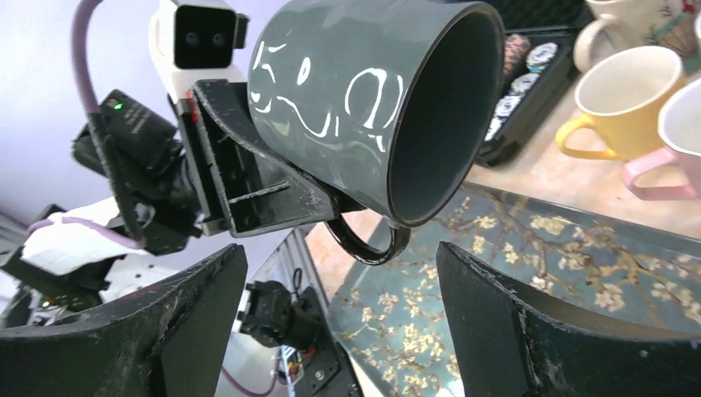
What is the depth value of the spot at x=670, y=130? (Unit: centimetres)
The depth is 27.8 centimetres.
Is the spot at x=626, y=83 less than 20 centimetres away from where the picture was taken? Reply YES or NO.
NO
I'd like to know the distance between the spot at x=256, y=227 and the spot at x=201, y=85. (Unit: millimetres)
Just about 92 millimetres.
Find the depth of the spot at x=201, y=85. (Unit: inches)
8.4 inches, roughly.
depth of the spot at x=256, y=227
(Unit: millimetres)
217 millimetres from the camera.
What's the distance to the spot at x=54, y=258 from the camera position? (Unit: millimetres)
Estimated at 410 millimetres.
